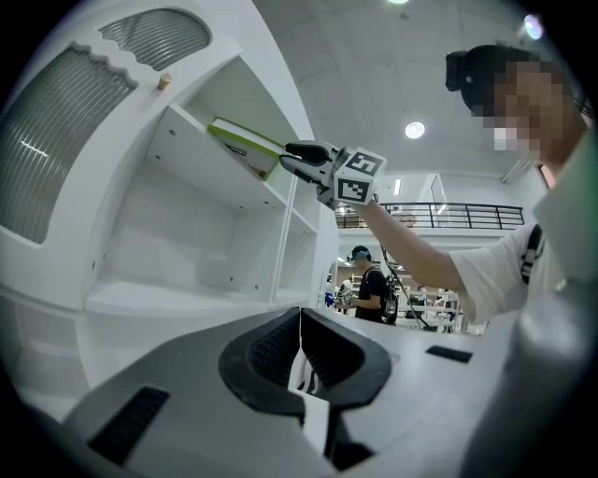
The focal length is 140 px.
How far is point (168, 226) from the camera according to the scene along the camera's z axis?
0.322 metres

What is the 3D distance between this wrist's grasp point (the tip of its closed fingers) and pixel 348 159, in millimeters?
240

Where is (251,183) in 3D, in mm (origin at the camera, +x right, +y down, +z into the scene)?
(-128, -149, 351)

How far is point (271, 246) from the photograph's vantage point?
42.9 cm

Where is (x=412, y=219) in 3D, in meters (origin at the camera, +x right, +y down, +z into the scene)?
(3.554, -0.608, 3.737)

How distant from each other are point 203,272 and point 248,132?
436 millimetres

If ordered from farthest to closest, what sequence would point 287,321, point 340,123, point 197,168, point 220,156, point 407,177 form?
point 407,177, point 340,123, point 197,168, point 220,156, point 287,321

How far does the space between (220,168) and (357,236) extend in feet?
13.759

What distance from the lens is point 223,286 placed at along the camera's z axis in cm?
46.7

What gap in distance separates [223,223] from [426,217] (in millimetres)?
5298

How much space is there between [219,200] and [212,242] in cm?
15.3

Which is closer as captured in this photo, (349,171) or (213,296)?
(349,171)

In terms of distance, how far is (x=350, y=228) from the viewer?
418.5 cm

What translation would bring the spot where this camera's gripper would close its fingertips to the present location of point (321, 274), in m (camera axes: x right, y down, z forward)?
(0.233, 0.338, 1.387)

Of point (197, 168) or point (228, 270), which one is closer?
point (197, 168)

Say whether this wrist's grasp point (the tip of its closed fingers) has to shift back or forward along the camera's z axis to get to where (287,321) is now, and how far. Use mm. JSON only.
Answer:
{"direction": "back", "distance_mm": 22}

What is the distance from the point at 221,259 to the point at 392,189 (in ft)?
21.383

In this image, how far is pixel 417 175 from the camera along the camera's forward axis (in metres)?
4.261

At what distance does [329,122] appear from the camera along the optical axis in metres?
3.593

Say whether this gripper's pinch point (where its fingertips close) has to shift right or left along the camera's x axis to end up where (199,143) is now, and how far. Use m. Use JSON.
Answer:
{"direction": "left", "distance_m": 0.209}

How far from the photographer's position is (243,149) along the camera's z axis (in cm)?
25.3

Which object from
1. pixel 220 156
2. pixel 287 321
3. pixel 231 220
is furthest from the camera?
pixel 231 220

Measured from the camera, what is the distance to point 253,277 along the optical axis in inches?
16.78

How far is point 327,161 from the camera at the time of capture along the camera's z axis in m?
0.259

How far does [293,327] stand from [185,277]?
17.54 inches

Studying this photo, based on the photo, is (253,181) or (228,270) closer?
(253,181)

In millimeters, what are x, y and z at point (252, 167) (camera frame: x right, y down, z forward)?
(-112, -171, 306)
